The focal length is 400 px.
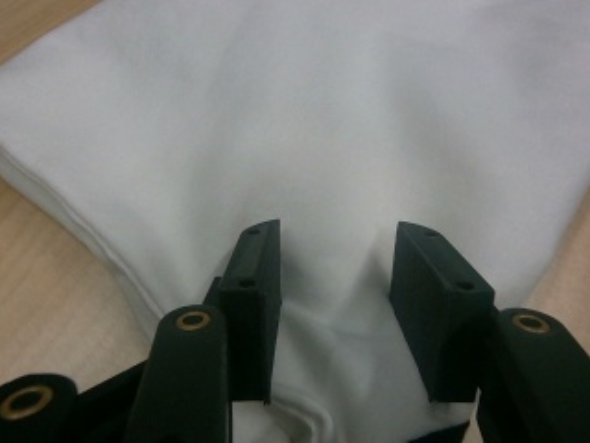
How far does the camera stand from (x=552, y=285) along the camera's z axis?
11.6 cm

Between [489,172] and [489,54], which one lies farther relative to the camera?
[489,54]

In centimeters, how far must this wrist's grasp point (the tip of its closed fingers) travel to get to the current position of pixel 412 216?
2.6

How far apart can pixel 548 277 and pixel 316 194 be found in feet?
0.220

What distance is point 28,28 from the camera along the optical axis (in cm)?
16.4

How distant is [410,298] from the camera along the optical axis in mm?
87

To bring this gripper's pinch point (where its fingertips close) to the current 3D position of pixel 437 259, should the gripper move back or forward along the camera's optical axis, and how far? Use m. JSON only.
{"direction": "back", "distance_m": 0.033}

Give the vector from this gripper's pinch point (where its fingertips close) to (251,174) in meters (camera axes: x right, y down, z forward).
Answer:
(-0.023, -0.021, 0.005)

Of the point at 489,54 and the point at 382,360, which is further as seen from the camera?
the point at 489,54

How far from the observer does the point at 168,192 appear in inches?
4.41

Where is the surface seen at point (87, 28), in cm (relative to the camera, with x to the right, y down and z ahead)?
(-7.9, -7.4, 15.3)

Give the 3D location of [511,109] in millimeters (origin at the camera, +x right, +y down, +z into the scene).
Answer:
(81, -42, 148)

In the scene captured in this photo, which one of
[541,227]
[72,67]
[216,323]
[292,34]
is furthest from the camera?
[292,34]

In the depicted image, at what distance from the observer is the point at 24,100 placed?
0.405 ft

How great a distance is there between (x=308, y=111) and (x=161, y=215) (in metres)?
0.063

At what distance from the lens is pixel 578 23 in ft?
0.575

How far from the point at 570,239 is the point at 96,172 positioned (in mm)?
137

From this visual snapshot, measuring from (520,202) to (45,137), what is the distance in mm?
140

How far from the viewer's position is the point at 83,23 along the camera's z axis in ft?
0.508

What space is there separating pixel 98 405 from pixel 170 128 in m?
0.090

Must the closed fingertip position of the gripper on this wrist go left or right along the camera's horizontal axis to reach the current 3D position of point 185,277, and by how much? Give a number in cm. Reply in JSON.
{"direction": "left", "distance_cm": 3.7}

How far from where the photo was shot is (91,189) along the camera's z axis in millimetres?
105

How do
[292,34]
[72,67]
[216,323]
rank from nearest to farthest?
[216,323] < [72,67] < [292,34]

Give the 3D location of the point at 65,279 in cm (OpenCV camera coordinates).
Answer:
(-6.5, 1.6, 11.3)

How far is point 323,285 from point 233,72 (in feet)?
0.297

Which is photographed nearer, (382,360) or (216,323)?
(216,323)

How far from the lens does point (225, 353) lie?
0.061 meters
